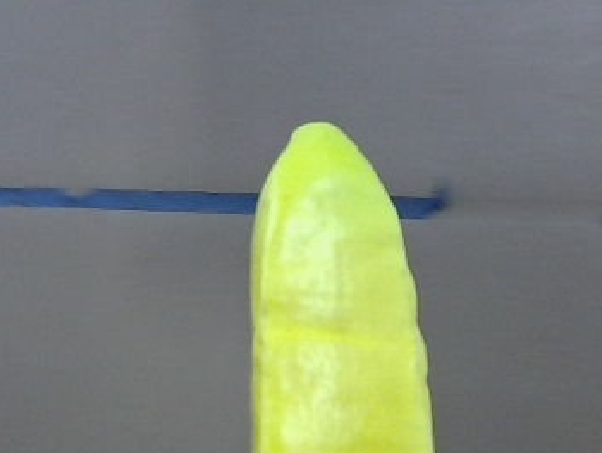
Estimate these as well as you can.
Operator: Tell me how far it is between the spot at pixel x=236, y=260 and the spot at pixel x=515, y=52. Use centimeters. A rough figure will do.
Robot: It comes to 16 centimeters.
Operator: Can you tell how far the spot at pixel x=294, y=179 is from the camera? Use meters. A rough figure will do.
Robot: About 0.16 meters.
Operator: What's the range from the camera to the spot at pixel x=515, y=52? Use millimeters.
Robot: 372 millimeters or so.
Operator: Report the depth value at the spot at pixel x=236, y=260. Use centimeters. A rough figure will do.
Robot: Roughly 37 centimeters from the viewpoint.
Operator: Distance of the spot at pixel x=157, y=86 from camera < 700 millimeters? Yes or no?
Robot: Yes
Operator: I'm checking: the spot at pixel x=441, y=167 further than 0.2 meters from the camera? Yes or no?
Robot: Yes
